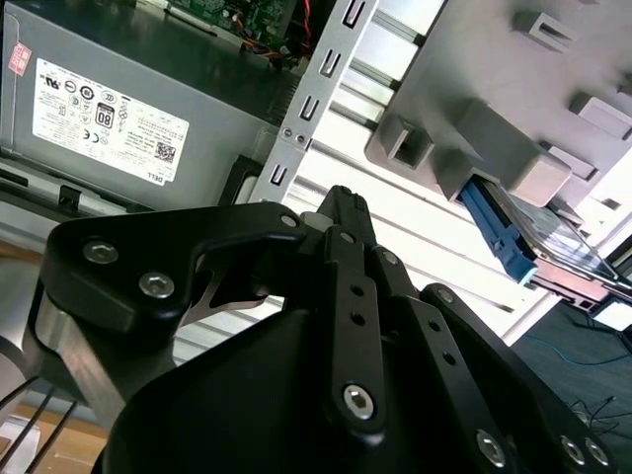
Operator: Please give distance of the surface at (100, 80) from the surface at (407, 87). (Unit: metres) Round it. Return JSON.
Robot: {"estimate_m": 0.24}
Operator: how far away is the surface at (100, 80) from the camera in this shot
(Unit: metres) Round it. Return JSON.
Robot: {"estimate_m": 0.19}
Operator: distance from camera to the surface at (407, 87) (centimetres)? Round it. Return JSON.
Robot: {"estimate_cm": 34}
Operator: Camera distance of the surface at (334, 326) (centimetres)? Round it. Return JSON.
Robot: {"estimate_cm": 8}
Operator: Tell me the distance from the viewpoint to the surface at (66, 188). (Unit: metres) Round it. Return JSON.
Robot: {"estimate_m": 0.22}
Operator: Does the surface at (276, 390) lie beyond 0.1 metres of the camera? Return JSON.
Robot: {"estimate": false}
